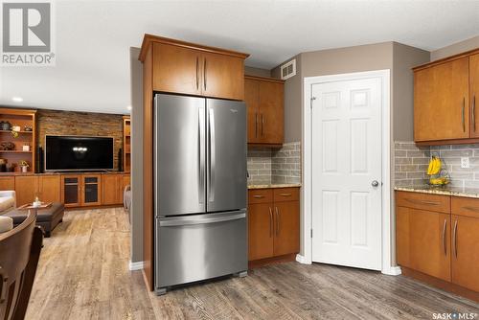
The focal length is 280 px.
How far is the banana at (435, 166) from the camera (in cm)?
309.4
